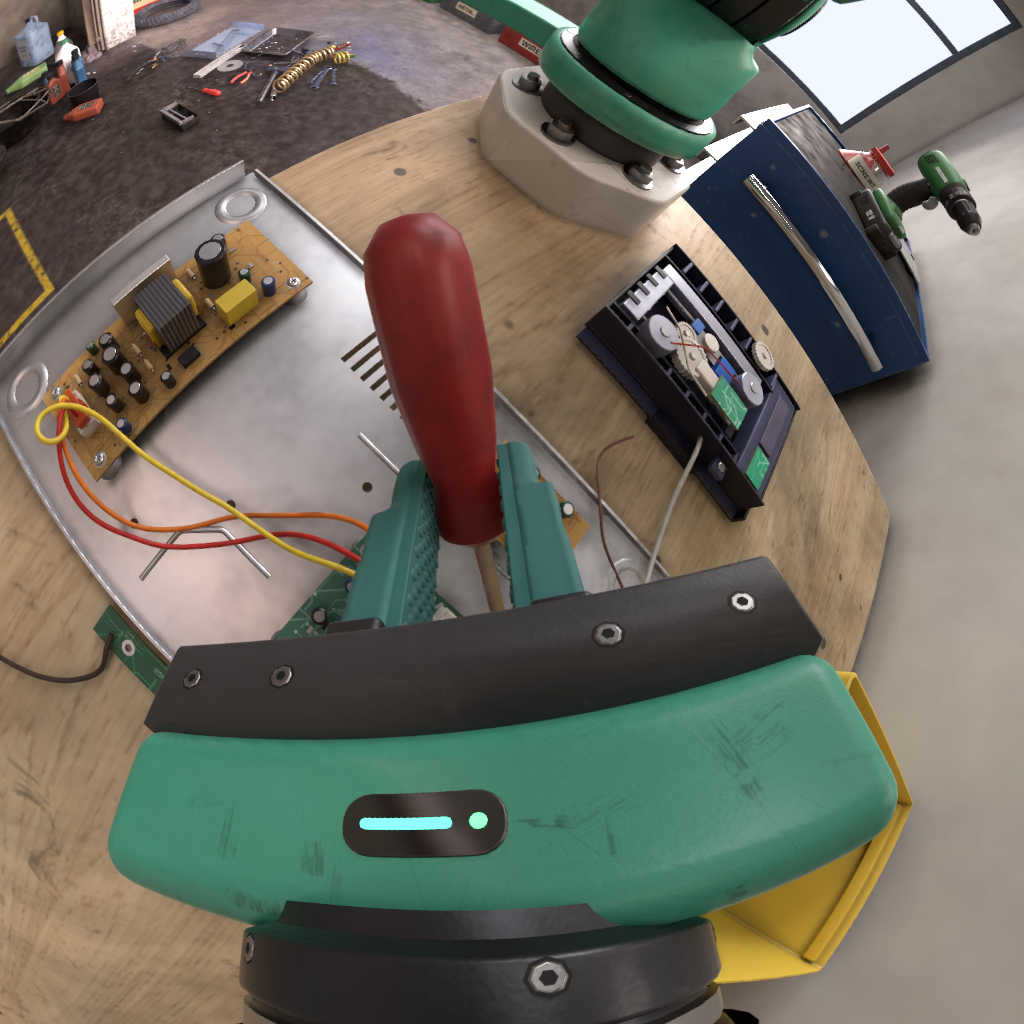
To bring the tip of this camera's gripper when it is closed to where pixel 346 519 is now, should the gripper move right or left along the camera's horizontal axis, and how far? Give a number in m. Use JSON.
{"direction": "left", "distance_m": 0.051}

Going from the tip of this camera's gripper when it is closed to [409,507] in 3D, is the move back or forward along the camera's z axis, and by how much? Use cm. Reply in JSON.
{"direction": "back", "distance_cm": 3.0}

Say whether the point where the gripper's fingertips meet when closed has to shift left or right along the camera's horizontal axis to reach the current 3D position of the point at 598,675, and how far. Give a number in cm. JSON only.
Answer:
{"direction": "right", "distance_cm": 2.6}

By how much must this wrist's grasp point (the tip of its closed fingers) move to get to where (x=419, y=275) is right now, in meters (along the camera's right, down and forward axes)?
(-0.007, -0.045, -0.056)

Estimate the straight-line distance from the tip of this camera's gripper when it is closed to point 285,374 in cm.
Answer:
11.2

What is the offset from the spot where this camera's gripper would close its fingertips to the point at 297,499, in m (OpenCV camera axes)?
(-0.080, 0.007, 0.032)

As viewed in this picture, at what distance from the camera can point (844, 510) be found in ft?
1.228

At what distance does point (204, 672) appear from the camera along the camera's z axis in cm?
6.3

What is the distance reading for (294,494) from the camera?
0.600 ft

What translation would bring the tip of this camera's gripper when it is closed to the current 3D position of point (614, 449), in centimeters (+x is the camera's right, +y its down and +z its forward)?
(7.5, -2.5, 10.7)

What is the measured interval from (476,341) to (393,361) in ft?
0.073

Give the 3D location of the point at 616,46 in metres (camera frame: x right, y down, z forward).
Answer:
(0.061, -0.273, 0.155)

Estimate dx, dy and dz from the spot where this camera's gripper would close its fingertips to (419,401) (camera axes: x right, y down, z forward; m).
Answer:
(-0.009, -0.017, -0.039)

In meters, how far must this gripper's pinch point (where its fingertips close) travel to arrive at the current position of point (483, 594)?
0.079

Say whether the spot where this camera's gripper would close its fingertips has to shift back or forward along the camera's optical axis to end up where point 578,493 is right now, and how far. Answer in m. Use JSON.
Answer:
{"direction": "forward", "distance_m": 0.088}

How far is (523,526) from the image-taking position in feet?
0.344

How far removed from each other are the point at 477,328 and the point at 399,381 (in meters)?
0.025

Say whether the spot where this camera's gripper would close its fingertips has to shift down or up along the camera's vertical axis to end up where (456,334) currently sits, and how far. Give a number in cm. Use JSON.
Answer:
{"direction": "up", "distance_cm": 3.2}

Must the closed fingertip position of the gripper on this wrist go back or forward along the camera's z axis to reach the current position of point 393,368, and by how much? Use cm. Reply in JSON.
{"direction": "back", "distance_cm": 4.1}

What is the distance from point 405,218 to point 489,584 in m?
0.120
